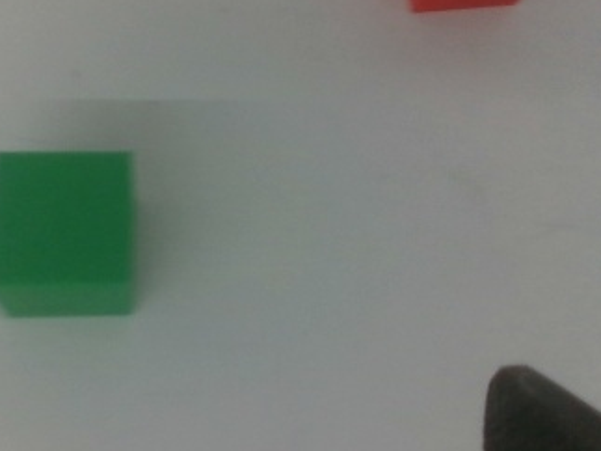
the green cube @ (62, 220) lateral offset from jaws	Left 5.5 cm.
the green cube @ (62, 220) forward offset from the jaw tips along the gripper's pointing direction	17.4 cm.
